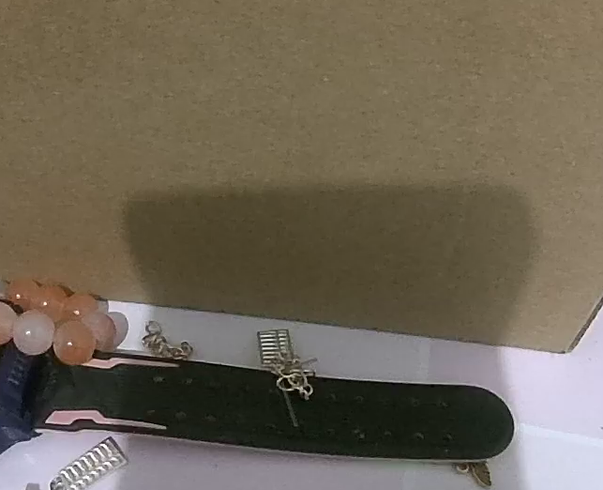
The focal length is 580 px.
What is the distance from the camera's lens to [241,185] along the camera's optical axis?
10.8 cm

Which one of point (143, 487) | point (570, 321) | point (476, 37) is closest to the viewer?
point (476, 37)

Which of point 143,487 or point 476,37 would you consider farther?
point 143,487

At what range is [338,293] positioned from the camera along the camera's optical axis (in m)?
0.127

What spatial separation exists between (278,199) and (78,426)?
2.36 inches

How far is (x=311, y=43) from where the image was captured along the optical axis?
8.8 cm

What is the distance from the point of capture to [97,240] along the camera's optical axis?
0.120 m

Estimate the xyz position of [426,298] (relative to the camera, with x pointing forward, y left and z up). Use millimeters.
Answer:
(126, -28, -11)

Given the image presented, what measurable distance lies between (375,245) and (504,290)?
3.2cm

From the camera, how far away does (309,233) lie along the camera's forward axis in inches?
4.54

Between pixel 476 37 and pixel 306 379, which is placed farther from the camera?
pixel 306 379

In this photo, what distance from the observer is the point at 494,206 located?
10.7 cm

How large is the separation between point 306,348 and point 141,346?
0.124 feet

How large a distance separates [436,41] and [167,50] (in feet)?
0.140

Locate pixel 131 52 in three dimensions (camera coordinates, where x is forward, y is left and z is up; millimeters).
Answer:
(90, 27, 33)

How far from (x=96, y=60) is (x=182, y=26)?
0.66 inches

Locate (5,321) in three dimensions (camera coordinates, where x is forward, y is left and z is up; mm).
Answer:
(108, 62, -14)

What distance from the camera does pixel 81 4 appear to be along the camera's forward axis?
0.084 meters

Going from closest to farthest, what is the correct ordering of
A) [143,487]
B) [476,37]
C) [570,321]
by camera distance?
[476,37] < [143,487] < [570,321]

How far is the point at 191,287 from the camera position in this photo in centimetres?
12.8

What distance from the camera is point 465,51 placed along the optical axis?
0.283 feet

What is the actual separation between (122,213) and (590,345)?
0.133 metres
